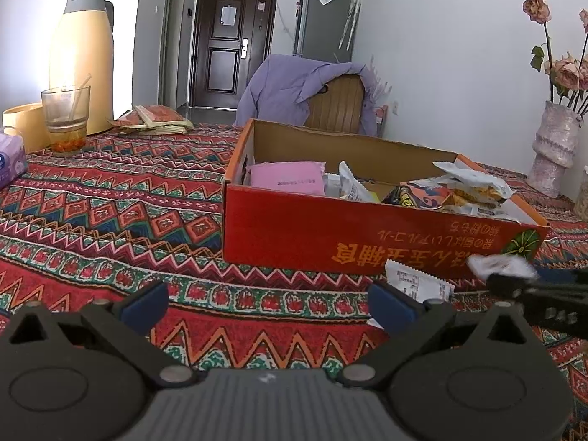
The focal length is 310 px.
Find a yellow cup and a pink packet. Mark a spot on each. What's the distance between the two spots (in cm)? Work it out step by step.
Yellow cup: pixel (26, 119), depth ≈ 38.6 cm
Pink packet: pixel (302, 177), depth ≈ 25.3 cm
Gap in the image plane ≈ 44.5 cm
Depth gap = 38.6 − 25.3 = 13.3 cm
Total distance = √(gap in the image plane² + depth gap²) = √(44.5² + 13.3²) = 46.4 cm
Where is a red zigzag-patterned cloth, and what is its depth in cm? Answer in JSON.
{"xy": [128, 213], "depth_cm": 28.9}
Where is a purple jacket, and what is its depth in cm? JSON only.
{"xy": [282, 86], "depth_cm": 113.9}
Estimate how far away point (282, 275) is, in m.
0.241
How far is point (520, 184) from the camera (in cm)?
59.6
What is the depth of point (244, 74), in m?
4.370
